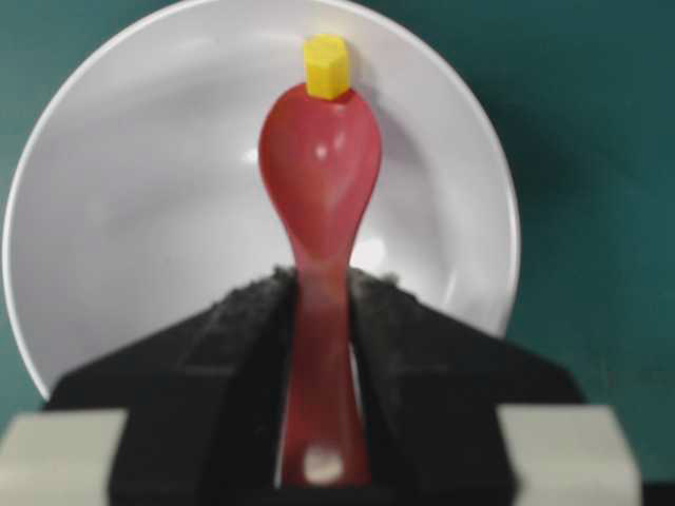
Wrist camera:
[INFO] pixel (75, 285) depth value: 23 centimeters
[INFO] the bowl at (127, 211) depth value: 24 centimeters
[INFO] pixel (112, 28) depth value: 28 centimeters
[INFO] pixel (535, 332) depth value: 26 centimeters
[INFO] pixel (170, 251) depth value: 26 centimeters
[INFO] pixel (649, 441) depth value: 25 centimeters
